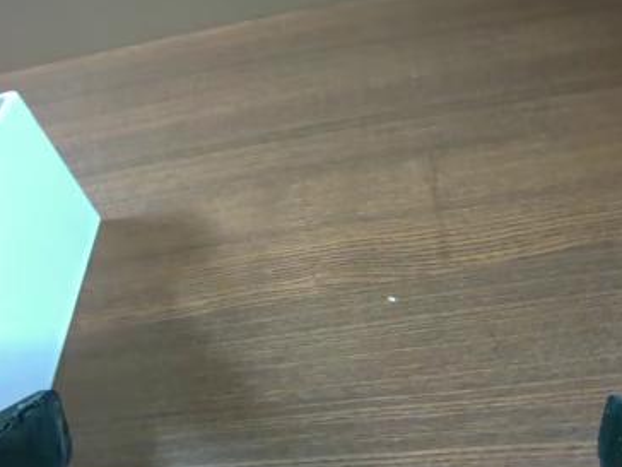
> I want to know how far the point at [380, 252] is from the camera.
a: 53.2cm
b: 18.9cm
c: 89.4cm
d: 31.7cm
d
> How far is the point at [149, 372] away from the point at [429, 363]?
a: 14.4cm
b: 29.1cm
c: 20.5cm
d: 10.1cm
a
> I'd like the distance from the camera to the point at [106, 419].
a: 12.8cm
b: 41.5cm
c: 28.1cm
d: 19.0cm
c
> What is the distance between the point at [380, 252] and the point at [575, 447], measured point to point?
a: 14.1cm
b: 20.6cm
a
